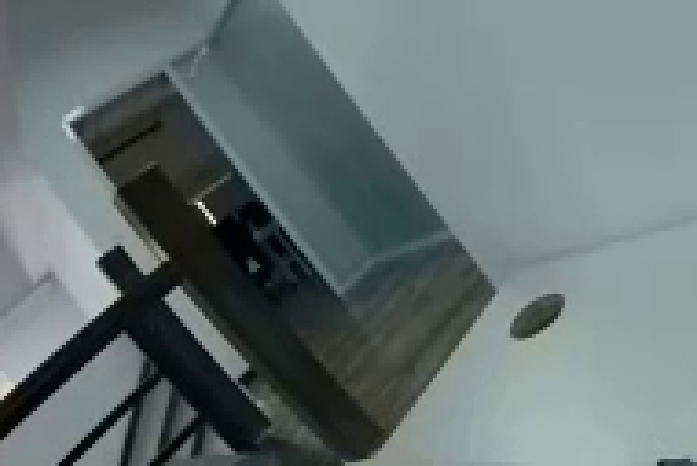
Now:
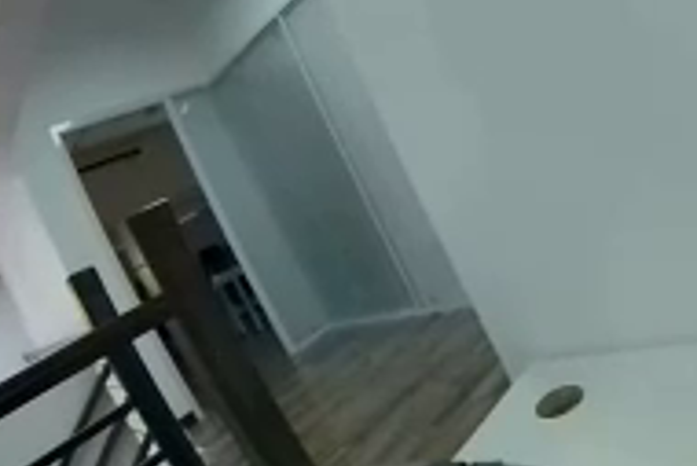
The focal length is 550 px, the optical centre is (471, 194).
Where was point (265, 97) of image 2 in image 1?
[263, 44]
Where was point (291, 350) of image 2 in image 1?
[339, 290]
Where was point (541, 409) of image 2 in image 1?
[516, 327]
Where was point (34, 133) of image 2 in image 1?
[41, 131]
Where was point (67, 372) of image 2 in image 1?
[90, 353]
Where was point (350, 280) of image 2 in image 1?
[383, 212]
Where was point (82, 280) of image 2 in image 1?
[111, 262]
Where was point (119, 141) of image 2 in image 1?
[136, 119]
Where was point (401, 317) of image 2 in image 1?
[437, 240]
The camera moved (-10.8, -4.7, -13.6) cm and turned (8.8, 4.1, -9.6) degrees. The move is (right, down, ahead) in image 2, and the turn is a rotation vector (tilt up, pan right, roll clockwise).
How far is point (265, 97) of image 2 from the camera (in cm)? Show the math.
In image 1: (263, 44)
Lens distortion: too large to triangulate
Estimated depth ≈ 458.6 cm
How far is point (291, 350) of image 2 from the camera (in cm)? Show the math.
In image 1: (339, 290)
Lens distortion: too large to triangulate
Estimated depth ≈ 502.5 cm
